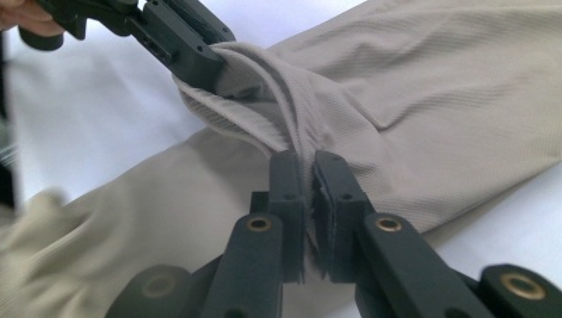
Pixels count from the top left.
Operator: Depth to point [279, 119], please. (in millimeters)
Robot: The camera is 140 millimeters from point [279, 119].
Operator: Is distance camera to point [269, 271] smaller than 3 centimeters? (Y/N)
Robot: N.
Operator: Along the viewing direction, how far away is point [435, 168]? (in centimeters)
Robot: Close to 14.7 centimeters.
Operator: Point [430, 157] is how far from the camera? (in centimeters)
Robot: 15.3 centimeters from the camera.
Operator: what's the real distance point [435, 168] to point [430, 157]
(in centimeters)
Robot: 0.8 centimeters
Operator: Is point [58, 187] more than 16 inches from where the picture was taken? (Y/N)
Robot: N.
